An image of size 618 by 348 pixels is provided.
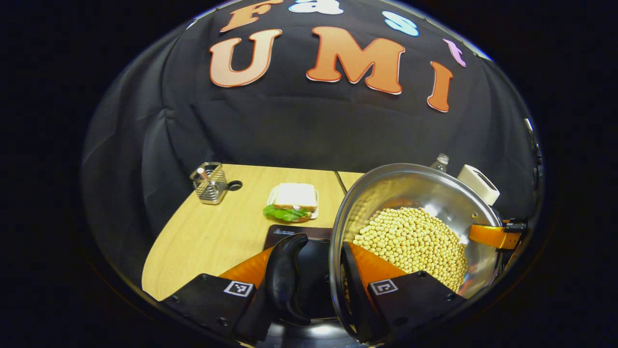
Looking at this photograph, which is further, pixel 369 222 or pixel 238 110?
pixel 238 110

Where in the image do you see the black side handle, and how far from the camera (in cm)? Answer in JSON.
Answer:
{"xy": [282, 275], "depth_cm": 7.7}

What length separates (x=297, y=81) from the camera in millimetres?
426

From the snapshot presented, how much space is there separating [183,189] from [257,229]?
2.246 feet

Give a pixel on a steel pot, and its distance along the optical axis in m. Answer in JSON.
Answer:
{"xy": [414, 203], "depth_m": 0.208}

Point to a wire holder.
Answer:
(208, 182)

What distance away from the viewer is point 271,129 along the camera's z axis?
55.8 cm

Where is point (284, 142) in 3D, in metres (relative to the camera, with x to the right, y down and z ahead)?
(-0.094, -0.149, 0.592)

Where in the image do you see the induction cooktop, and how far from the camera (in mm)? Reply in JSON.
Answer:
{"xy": [314, 260], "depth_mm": 234}

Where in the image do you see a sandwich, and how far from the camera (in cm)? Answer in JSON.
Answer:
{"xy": [292, 203], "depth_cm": 38.3}

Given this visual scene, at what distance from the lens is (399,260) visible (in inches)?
5.30

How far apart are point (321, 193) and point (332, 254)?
407 mm

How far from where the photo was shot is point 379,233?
0.555 ft

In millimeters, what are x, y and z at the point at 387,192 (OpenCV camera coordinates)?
(110, 26, 194)

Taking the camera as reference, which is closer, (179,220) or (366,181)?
(366,181)

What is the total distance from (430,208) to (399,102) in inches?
17.78

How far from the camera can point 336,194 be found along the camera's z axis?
19.75 inches

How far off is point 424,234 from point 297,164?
56.5cm

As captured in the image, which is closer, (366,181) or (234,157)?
(366,181)

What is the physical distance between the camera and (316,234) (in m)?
0.311

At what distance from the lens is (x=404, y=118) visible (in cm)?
47.2

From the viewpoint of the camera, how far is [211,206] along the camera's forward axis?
0.396 m
